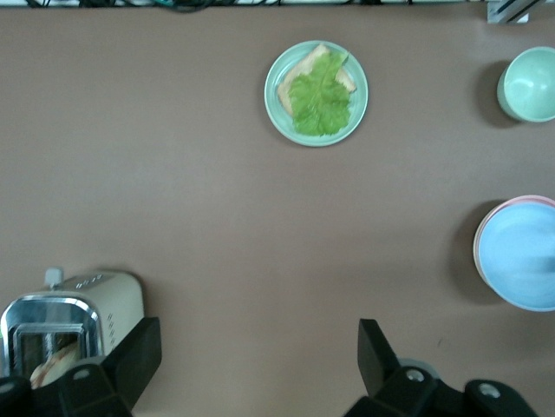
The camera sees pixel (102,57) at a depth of 65.5 cm.
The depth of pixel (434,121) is 67.0 cm.
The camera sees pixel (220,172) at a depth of 66.7 cm.
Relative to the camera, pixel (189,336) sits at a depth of 68.0 cm.
